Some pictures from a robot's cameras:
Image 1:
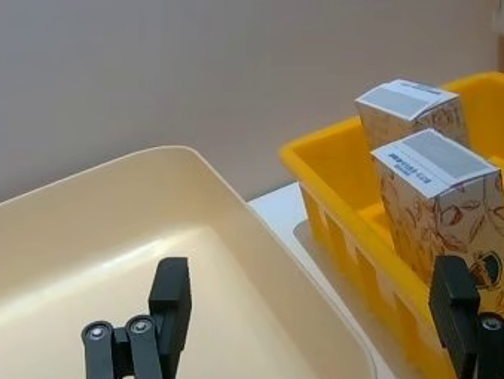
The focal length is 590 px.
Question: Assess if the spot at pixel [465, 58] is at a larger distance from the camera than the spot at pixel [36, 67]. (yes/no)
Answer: Yes.

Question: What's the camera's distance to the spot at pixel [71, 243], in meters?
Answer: 0.462 m, roughly.

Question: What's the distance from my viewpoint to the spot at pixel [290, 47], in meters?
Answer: The depth is 0.482 m.

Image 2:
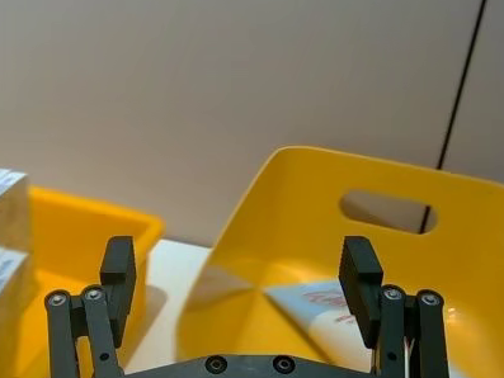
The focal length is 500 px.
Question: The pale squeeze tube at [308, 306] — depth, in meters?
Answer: Close to 0.393 m.

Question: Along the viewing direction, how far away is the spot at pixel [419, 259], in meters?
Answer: 0.439 m.

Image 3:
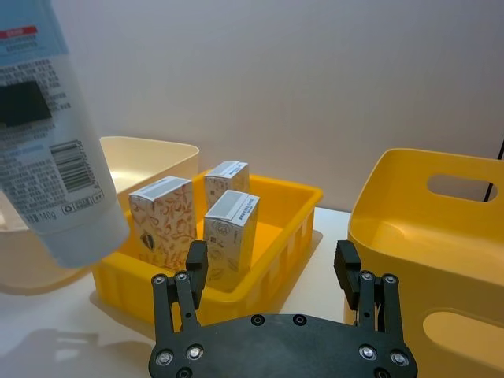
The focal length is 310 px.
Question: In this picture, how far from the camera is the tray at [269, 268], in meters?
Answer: Roughly 0.267 m.

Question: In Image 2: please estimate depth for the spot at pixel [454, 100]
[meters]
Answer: 0.415 m from the camera.

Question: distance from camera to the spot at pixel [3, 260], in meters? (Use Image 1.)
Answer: 0.451 m or so.

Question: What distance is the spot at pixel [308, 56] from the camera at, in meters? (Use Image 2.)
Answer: Somewhere near 0.413 m.

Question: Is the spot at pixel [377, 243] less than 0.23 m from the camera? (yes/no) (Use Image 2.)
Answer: No.

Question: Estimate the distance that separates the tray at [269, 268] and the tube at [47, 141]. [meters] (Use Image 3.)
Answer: Around 0.187 m, point to point.

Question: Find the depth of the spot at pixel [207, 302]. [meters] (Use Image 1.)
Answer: The spot at pixel [207, 302] sits about 0.392 m away.

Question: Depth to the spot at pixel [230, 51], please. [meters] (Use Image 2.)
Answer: It's 0.418 m away.

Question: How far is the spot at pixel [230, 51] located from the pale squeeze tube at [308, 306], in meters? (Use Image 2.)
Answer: I get 0.217 m.

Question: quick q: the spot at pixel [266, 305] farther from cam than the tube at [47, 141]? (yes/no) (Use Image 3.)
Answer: Yes.

